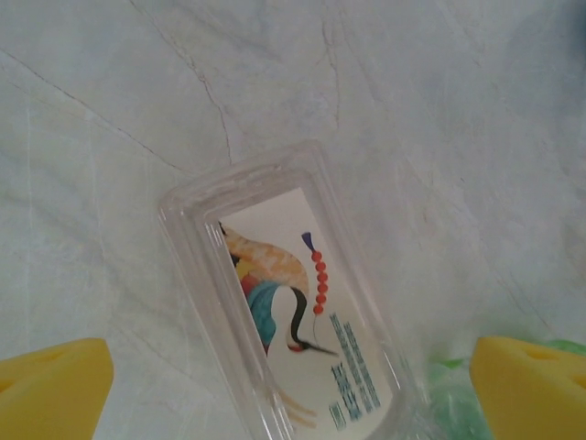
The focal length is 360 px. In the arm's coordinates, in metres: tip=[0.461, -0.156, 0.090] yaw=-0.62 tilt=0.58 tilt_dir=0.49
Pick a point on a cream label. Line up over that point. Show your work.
Cream label: at (334, 390)
Where the gripper would land: (282, 348)
Error right in the picture ≈ 0.015 m
Error up in the picture ≈ -0.013 m
Picture right, in the arm's axes = (cos(yaw), sin(yaw)) = (cos(-0.62), sin(-0.62)) = (0.814, -0.581)
Picture up, in the arm's axes = (-sin(yaw), cos(yaw)) = (0.581, 0.814)
Move = error right · picture right + error up · picture up = 0.015 · (0.814, -0.581) + (-0.013) · (0.581, 0.814) = (0.005, -0.019) m
New position = tip + move = (0.461, -0.156) + (0.005, -0.019) = (0.466, -0.175) m
Distance to move = √(0.005² + (-0.019)²) = 0.01965 m
Lined up already (within 0.02 m)? 0.01965 < 0.02, so yes
